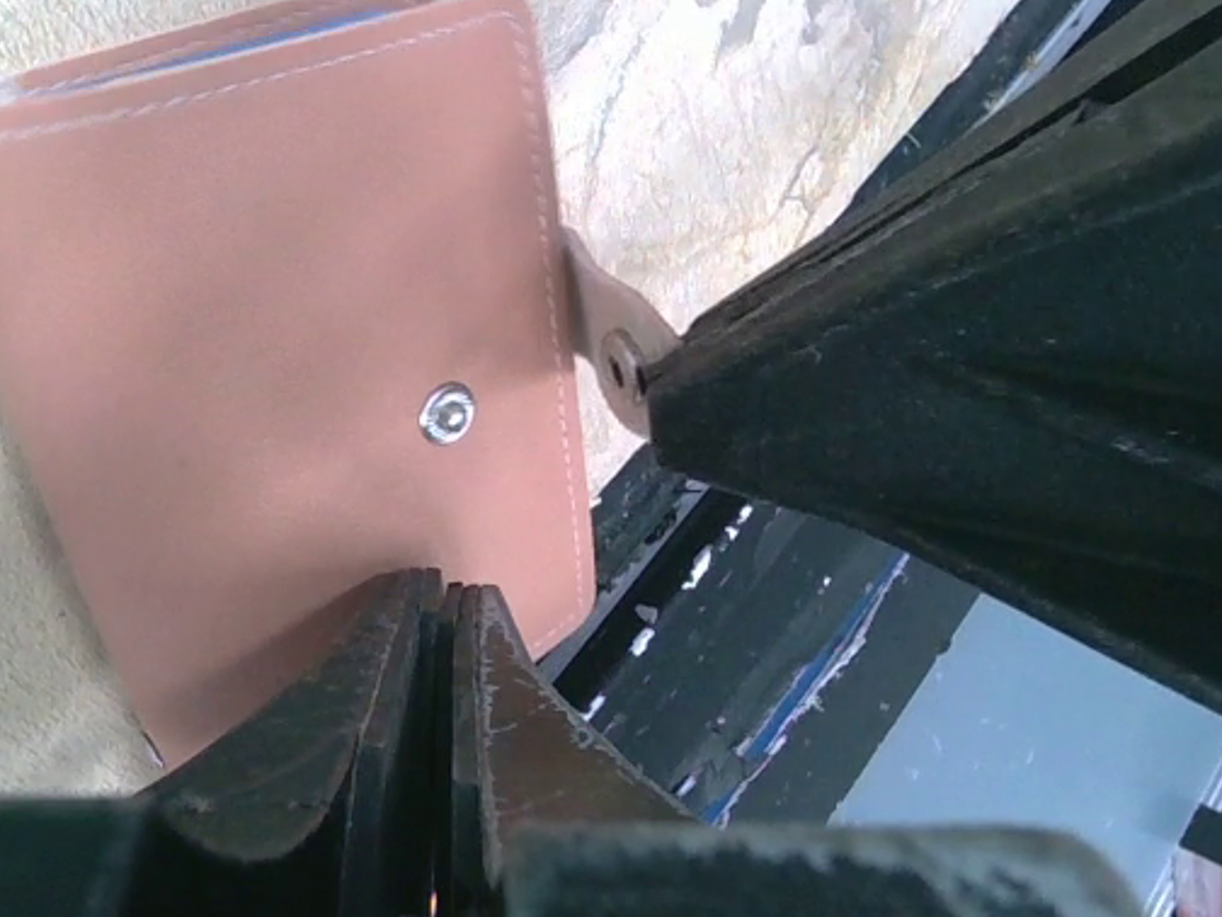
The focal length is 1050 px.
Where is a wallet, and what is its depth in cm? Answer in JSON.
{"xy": [236, 202], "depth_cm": 11.7}
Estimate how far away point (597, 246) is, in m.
0.188
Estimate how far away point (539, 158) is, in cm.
13.9
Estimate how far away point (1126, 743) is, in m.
0.478
